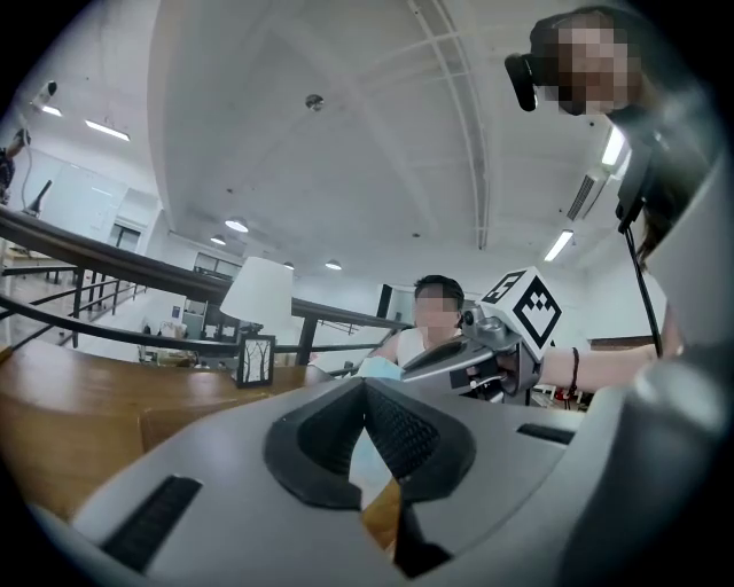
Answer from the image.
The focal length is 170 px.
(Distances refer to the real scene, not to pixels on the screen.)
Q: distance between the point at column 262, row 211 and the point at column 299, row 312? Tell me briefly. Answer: Roughly 4.49 m.
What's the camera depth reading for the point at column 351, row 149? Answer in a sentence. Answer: I'd say 2.06 m.
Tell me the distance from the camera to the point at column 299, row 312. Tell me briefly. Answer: Depth: 0.69 m.
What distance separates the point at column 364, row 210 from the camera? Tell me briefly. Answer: 3.42 m, roughly.
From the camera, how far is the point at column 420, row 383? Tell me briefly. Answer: 0.15 m or so.
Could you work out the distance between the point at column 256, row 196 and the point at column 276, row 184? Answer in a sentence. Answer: I'd say 0.80 m.
